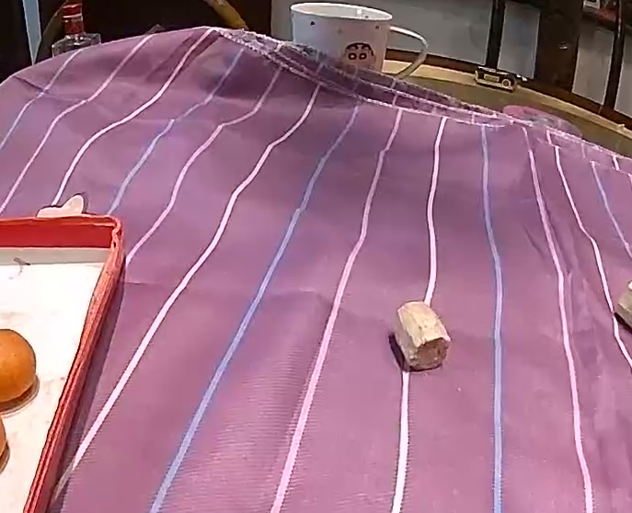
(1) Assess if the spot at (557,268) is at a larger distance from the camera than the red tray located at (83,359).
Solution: Yep.
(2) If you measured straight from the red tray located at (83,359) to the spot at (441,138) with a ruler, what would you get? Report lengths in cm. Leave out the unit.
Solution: 39.9
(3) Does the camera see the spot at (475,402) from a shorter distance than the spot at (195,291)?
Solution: Yep.
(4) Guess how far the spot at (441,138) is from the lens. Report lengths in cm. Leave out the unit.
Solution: 51.4
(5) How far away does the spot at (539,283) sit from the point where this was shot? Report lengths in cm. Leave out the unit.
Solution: 33.2
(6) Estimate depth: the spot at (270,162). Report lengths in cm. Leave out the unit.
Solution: 42.2
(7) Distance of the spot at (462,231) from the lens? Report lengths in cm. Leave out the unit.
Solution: 37.6
